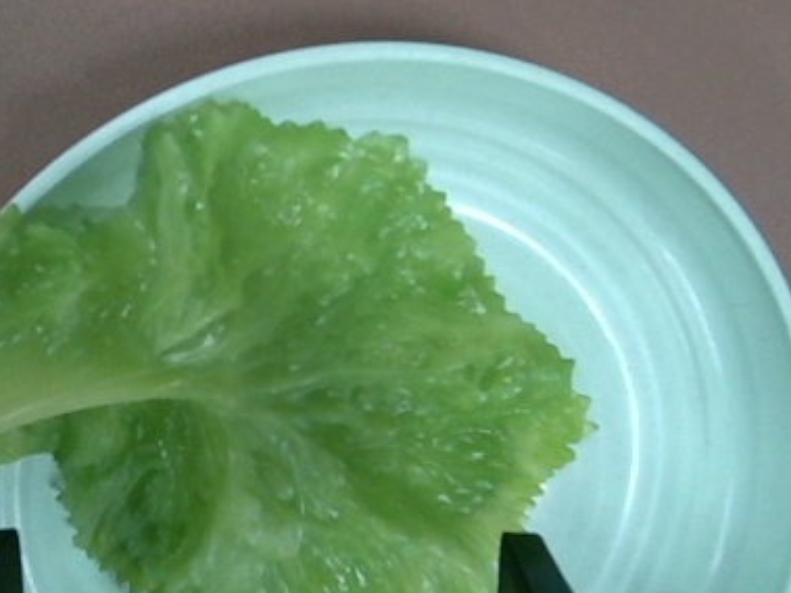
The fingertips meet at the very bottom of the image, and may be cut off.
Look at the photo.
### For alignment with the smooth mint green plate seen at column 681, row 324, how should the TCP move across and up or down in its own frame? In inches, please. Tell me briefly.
You'd move 3.7 inches right and 1.9 inches up.

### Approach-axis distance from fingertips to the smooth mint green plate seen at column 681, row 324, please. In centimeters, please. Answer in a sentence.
The remaining forward travel before the fingers are even with the smooth mint green plate seen at column 681, row 324 is 2.0 centimeters.

